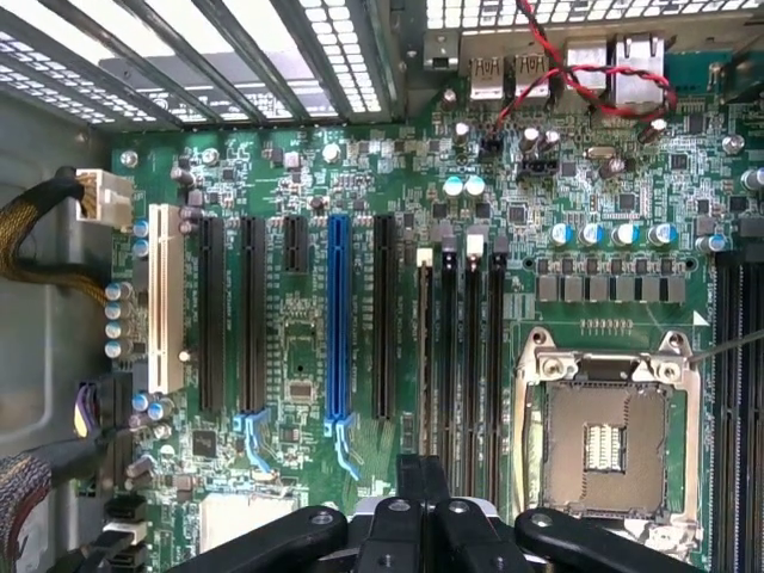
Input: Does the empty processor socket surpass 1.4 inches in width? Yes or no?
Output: yes
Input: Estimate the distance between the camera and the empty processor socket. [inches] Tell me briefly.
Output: Its depth is about 8.0 inches.
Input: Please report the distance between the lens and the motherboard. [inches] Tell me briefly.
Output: The motherboard sits about 8.4 inches away.
